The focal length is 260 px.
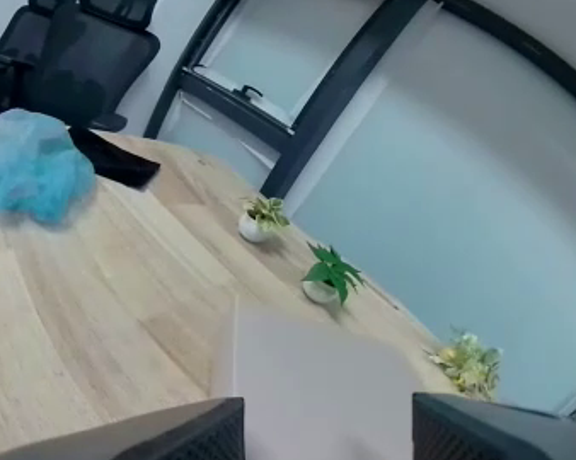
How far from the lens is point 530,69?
2.096ft

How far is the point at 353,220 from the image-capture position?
39.77 inches

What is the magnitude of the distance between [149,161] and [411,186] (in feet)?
2.737

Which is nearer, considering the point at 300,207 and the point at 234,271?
the point at 234,271

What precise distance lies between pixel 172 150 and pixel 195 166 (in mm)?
88

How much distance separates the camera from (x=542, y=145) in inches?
25.34

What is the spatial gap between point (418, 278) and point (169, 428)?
99.7 cm

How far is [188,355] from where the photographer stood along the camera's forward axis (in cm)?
21.6

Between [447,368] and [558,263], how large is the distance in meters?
0.705

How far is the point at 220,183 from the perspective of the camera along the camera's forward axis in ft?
2.170

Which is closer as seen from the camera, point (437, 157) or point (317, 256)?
point (317, 256)

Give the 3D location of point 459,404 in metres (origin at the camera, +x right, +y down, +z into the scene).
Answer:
(0.056, 0.057, 0.061)

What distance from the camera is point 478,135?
0.764 m

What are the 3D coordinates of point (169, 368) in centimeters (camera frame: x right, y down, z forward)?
(-10.5, 11.5, 19.5)

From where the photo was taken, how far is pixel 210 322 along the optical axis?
265 mm

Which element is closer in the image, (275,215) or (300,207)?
(275,215)

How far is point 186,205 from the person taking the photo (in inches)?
18.42

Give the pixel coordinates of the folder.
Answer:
[311,377]
